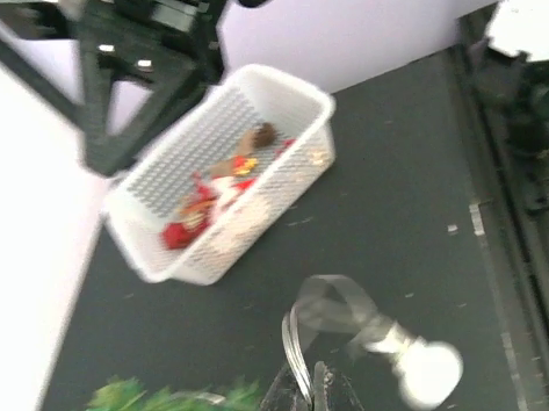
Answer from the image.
* **the round white bulb near [430, 368] span across:** 0.061 m
* **the round white bulb near [430, 368] camera distance:** 0.472 m
